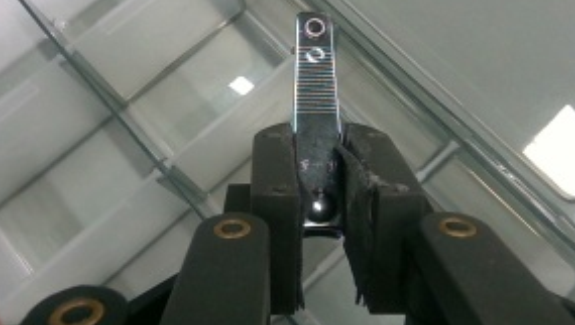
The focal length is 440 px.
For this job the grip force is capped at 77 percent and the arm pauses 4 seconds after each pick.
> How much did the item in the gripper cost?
I can't tell its price from the photo.
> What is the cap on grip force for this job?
77 percent
> Please identify which of point (434, 87) and the metal nail clipper near (315, 120) is nearest the camera.
the metal nail clipper near (315, 120)
> How far back from point (374, 249) is the point near (483, 21) along the optical axis? Measure in cm.
9.3cm
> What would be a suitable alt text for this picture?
A black robotic gripper holds a metal nail clipper above a clear, divided container.
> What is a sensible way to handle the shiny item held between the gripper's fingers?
Grip it firmly by its sides so the smooth metal doesn't slip, and keep clear of its cutting edge.
> How far off is point (176, 75) from whoever took this picture? Measure in cm.
17.1cm
